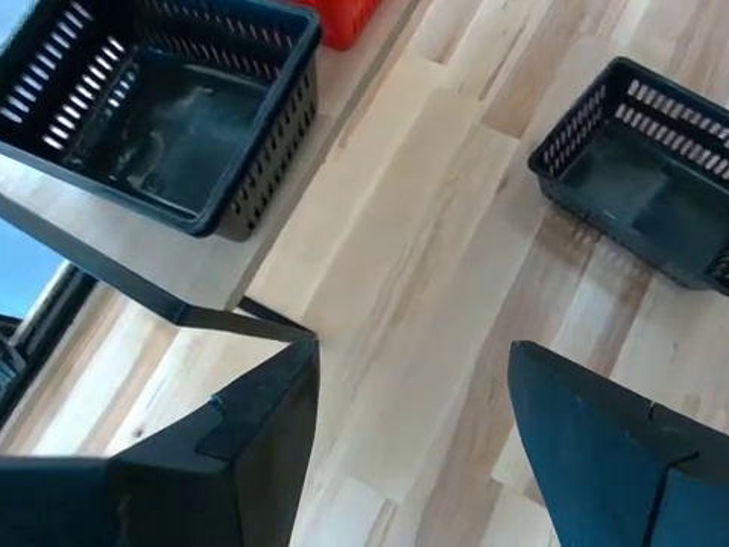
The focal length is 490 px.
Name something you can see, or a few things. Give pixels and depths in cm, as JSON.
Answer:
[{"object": "mid-table black basket", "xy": [681, 167], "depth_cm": 37.2}]

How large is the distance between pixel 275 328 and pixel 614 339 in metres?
0.238

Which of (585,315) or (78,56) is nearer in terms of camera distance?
(78,56)

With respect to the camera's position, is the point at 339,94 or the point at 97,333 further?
the point at 97,333

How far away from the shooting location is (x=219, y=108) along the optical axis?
27.5 centimetres

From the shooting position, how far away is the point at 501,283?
0.374m

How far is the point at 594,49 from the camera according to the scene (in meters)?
0.418

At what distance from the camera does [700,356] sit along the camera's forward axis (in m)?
0.333

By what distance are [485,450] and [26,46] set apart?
0.363 meters

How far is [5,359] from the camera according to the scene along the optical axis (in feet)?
1.322

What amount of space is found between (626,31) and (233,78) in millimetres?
346

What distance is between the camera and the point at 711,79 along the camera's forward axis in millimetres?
391

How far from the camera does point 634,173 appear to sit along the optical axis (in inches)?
14.89

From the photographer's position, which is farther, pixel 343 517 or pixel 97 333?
pixel 97 333

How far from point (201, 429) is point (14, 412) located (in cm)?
45.8

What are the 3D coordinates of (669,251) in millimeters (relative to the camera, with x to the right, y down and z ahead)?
(226, -16, 356)

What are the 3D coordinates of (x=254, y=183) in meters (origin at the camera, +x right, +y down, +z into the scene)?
(-0.051, -0.042, 0.229)

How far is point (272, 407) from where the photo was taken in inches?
2.82
